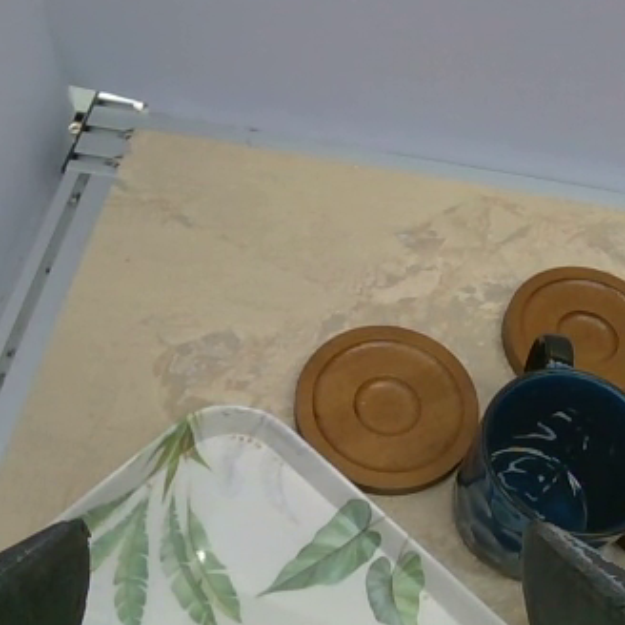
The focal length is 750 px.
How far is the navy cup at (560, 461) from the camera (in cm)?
38.9
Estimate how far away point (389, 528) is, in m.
0.402
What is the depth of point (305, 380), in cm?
44.2
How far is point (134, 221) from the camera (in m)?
0.502
